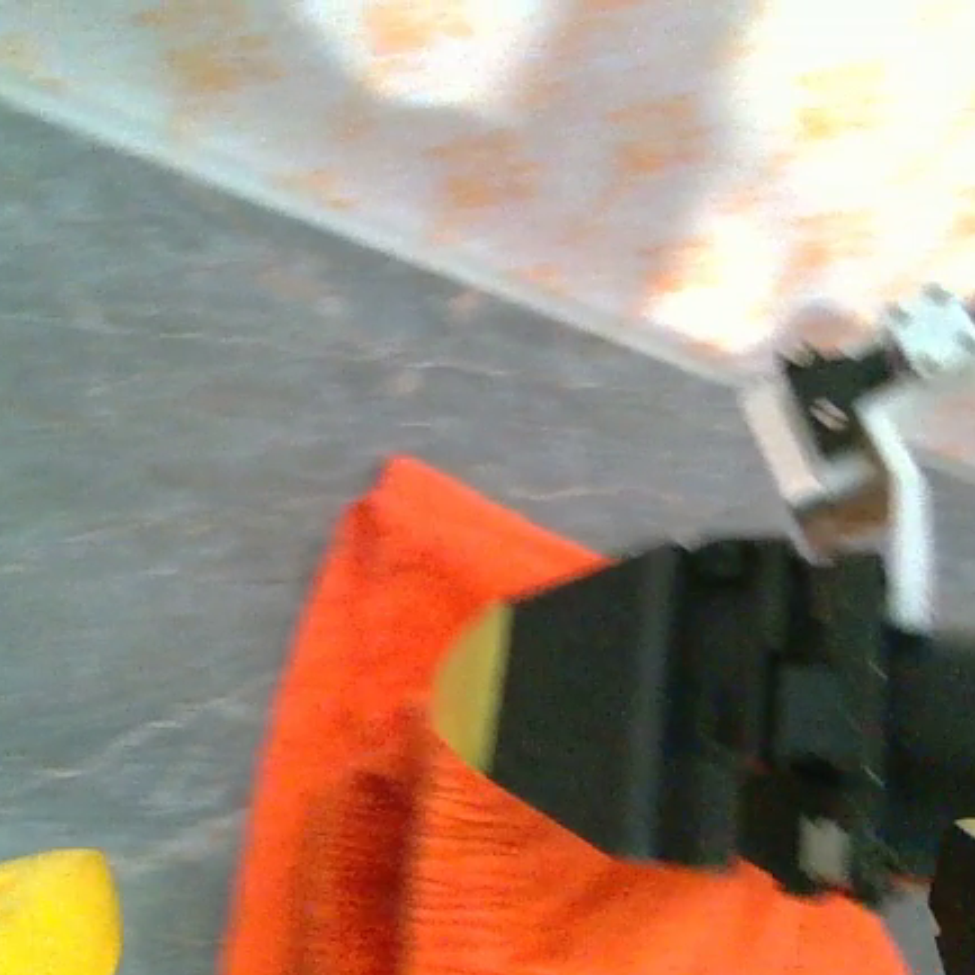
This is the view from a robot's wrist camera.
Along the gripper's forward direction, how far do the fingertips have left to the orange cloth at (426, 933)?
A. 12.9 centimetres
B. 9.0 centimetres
B
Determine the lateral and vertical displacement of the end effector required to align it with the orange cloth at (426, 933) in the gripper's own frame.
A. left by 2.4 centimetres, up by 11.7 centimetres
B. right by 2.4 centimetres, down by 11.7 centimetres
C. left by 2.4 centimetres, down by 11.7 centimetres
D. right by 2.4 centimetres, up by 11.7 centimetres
C
